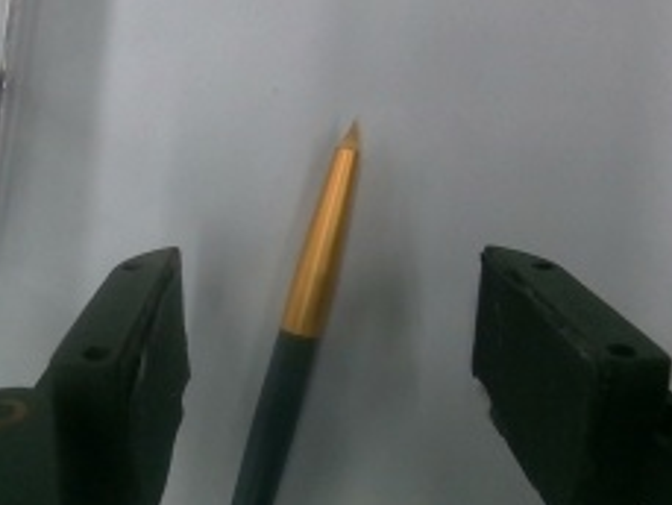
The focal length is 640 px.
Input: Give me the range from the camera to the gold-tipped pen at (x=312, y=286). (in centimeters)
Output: 11.8 centimeters
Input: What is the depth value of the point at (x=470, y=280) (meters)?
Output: 0.127 meters
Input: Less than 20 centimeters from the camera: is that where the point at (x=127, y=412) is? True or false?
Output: true
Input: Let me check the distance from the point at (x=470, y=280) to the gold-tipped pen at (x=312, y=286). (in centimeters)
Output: 3.2 centimeters
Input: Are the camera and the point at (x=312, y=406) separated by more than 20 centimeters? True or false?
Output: false
